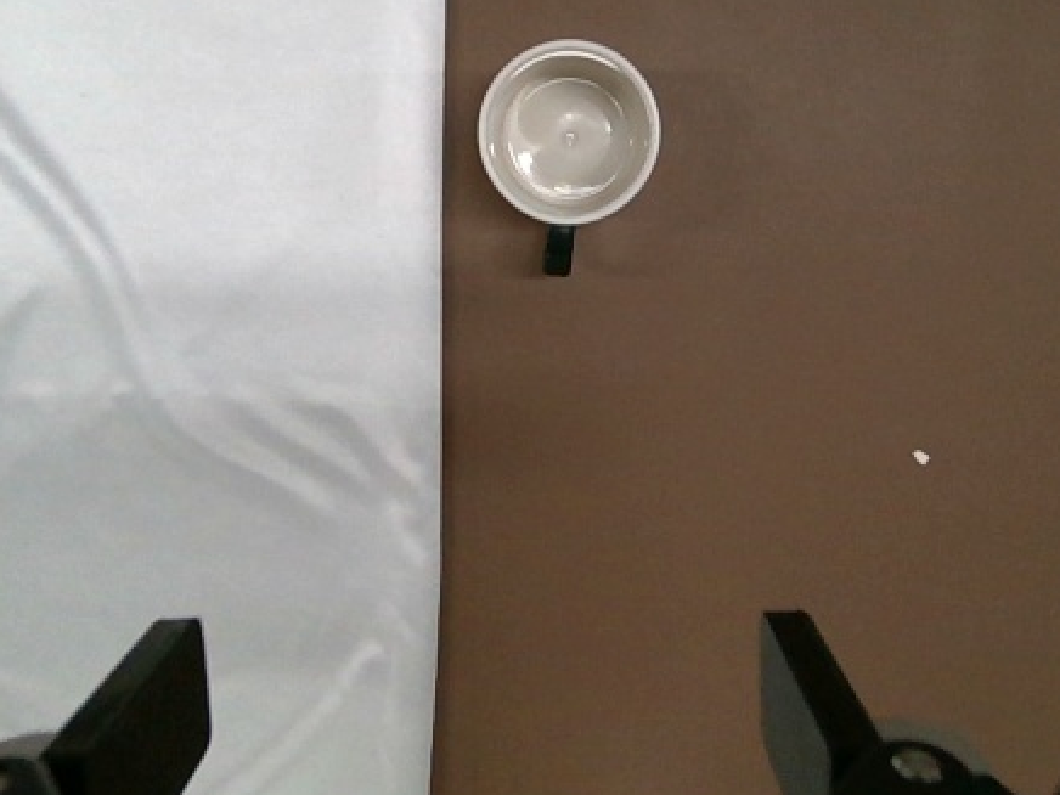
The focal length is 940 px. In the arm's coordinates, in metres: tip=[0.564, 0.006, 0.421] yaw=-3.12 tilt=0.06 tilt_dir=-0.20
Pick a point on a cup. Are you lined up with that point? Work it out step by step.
Cup: at (567, 122)
Going straight down, the gripper lands at: (562, 311)
Offset right in the picture ~ 0.005 m
Offset up in the picture ~ 0.115 m
Picture right, in the arm's axes = (cos(yaw), sin(yaw)) = (cos(-3.12), sin(-3.12)) = (-1.000, -0.022)
Picture up, in the arm's axes = (-sin(yaw), cos(yaw)) = (0.022, -1.000)
Move = offset right * picture right + offset up * picture up = 0.005 * (-1.000, -0.022) + 0.115 * (0.022, -1.000) = (-0.002, -0.115) m
Goal = tip + move = (0.564, 0.006) + (-0.002, -0.115) = (0.562, -0.109) m
Length of the move = sqrt((-0.002)**2 + (-0.115)**2) = 0.115 m
Lined up (within 0.02 m)? 0.115 >= 0.02, so no
